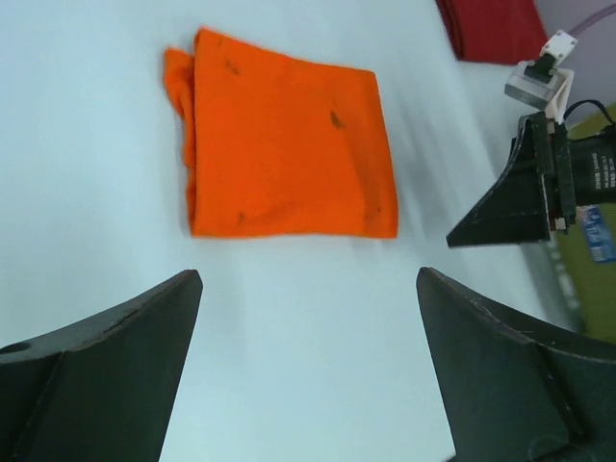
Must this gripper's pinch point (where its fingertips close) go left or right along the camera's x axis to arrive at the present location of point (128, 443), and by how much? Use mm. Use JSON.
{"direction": "left", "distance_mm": 43}

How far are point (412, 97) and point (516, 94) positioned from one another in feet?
0.605

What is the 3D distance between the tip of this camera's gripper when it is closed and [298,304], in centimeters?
22.6

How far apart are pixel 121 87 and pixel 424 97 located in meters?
0.386

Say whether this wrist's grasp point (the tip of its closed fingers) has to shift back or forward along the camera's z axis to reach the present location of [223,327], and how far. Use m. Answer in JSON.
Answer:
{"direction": "forward", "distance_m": 0.184}

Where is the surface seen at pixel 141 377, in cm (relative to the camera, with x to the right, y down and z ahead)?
(-4.5, 3.9, 10.0)

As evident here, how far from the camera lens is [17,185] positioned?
0.290 m

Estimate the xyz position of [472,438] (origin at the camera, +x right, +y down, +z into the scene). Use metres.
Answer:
(0.044, 0.057, 0.101)

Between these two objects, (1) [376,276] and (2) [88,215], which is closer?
(2) [88,215]

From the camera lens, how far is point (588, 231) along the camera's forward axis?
0.499m

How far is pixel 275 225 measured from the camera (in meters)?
0.363

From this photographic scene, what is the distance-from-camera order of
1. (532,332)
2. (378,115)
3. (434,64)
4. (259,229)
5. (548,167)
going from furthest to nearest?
(434,64) > (378,115) > (259,229) > (548,167) > (532,332)

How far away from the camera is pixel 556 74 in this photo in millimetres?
334

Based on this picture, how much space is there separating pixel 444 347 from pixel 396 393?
304mm

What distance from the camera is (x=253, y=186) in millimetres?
361

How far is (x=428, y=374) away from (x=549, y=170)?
0.246 metres

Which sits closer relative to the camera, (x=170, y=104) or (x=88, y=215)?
(x=88, y=215)

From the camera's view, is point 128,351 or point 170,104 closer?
point 128,351

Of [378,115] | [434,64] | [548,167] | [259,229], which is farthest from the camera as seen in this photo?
[434,64]

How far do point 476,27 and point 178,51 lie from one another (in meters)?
0.479

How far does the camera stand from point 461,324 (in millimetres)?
108

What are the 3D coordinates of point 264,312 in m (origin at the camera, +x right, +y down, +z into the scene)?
(-0.042, 0.076, 0.352)

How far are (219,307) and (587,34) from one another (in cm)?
79.4

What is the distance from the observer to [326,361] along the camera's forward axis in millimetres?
367

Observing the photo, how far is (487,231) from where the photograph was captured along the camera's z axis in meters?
0.321

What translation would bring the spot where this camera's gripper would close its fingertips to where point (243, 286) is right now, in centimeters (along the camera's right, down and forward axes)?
(-5.9, 3.4, 20.0)

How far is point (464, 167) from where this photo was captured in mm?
531
